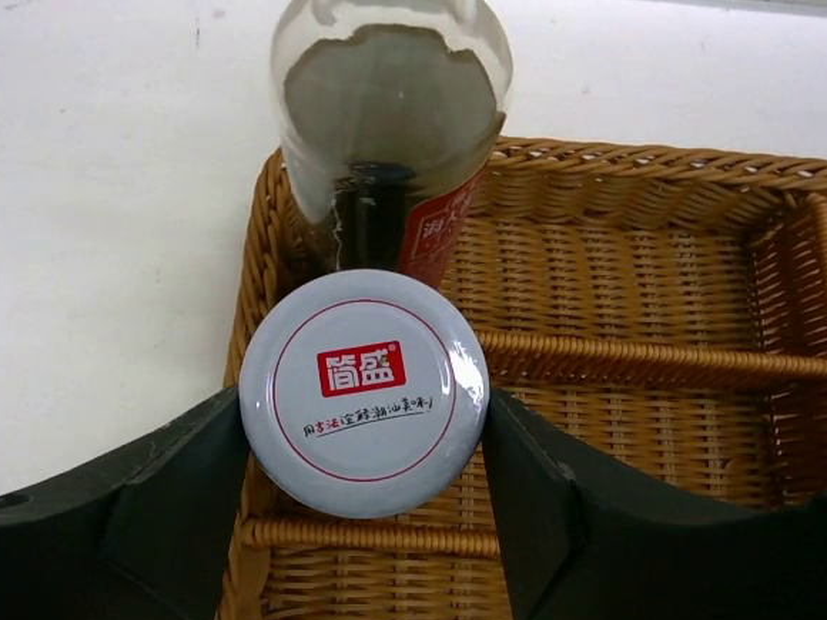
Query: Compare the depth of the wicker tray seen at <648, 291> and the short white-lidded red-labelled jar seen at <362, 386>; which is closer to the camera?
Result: short white-lidded red-labelled jar
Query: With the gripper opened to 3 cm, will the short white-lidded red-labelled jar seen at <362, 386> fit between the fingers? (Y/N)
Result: N
